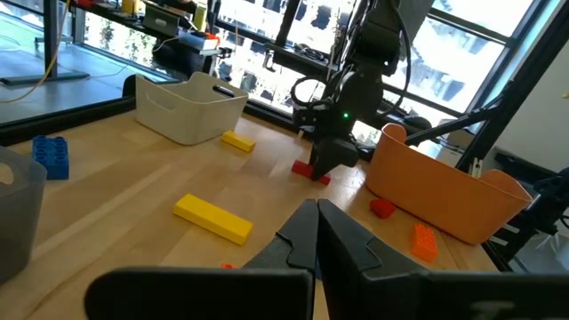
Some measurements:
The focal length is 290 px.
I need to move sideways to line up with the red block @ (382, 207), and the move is 16.0 cm right.
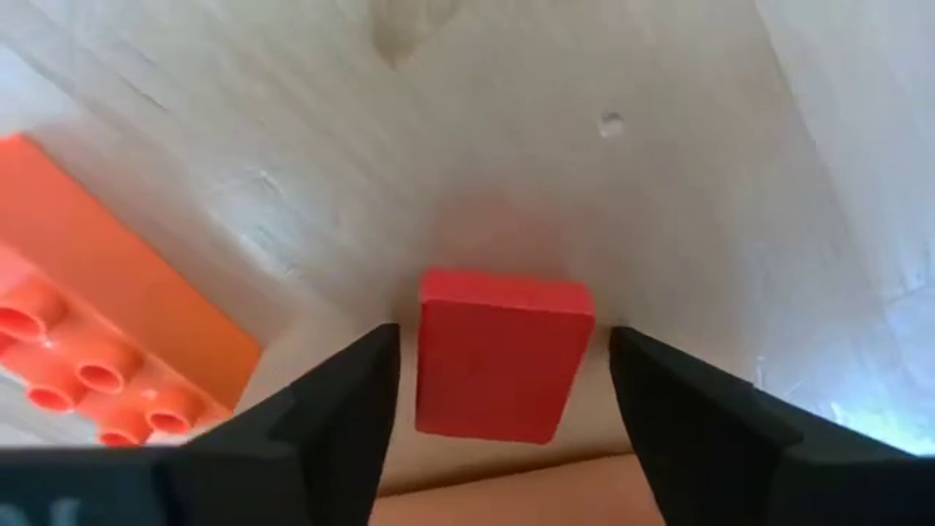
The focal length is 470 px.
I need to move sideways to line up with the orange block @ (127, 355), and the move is 7.7 cm left.
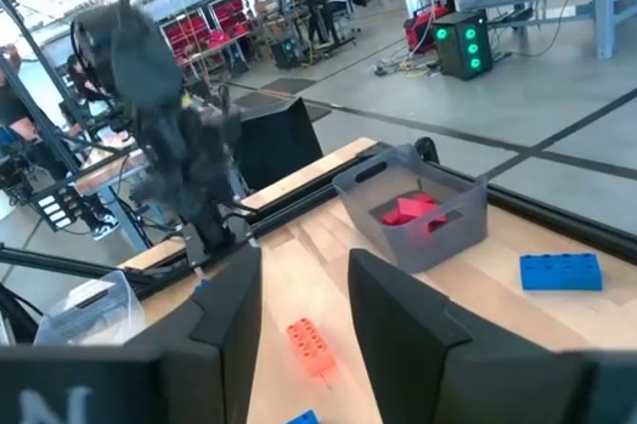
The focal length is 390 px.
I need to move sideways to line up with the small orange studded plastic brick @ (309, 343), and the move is 3.4 cm right.
